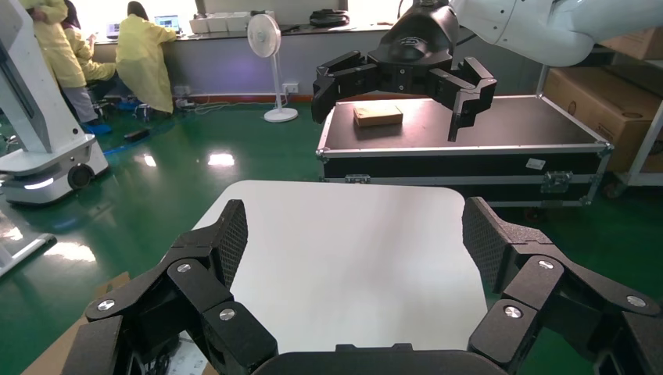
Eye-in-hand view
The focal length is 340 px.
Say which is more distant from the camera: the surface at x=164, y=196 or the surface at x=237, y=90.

surface at x=237, y=90

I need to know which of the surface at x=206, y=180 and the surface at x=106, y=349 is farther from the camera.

surface at x=206, y=180

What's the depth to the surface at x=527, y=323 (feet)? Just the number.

0.3

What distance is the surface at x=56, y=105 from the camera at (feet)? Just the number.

7.8

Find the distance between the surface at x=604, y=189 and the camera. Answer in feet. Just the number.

6.8

